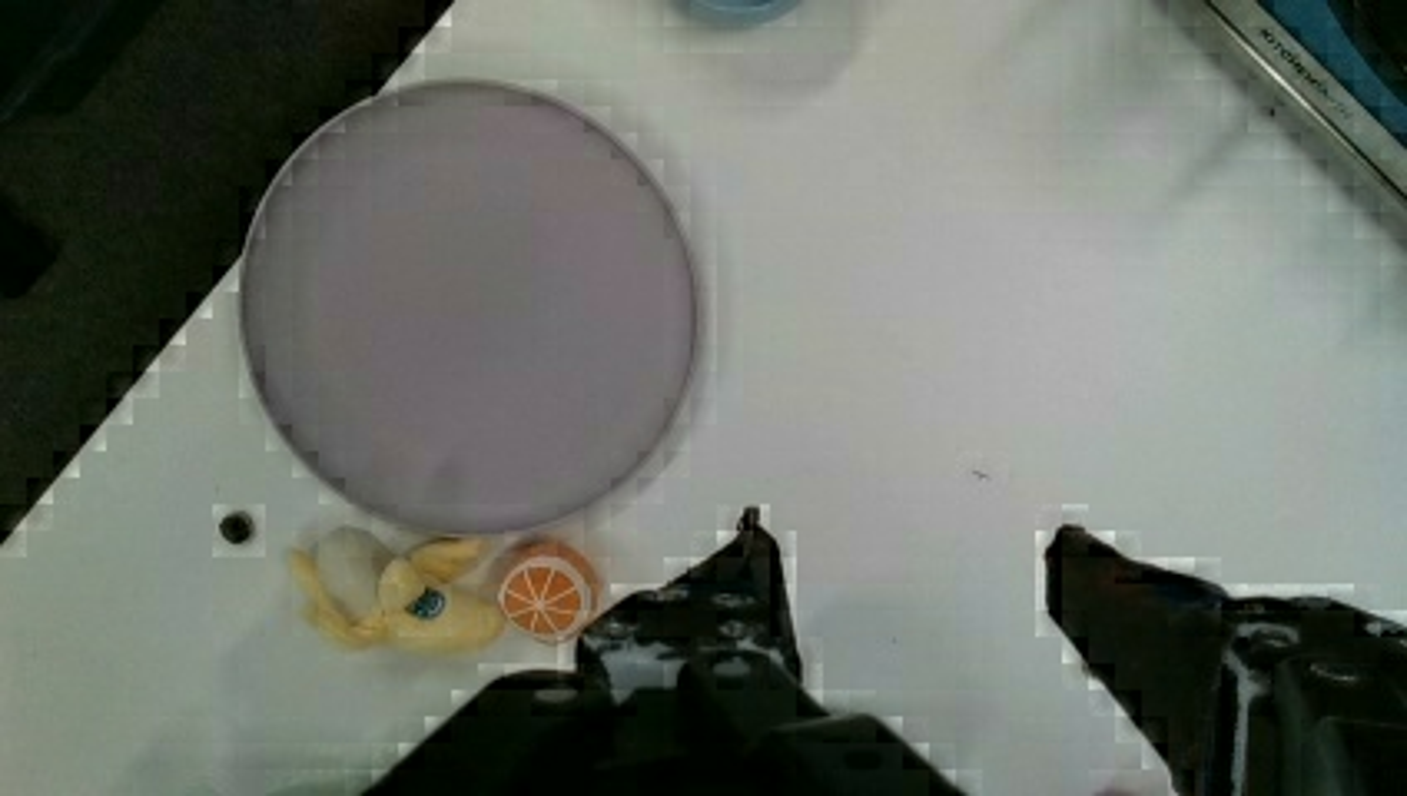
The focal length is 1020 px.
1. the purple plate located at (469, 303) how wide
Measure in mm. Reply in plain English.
The width across the purple plate located at (469, 303) works out to 228 mm.
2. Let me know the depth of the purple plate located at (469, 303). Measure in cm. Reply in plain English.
The distance from the camera to the purple plate located at (469, 303) is 53.0 cm.
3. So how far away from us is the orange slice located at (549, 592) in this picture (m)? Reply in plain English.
Relative to the camera, the orange slice located at (549, 592) sits at a depth of 0.535 m.
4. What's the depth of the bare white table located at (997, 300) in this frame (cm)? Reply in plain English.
The estimated depth of the bare white table located at (997, 300) from the camera is 56.5 cm.
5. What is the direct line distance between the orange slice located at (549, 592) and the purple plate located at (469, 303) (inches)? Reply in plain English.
Measured point to point, the orange slice located at (549, 592) and the purple plate located at (469, 303) are 6.1 in apart.
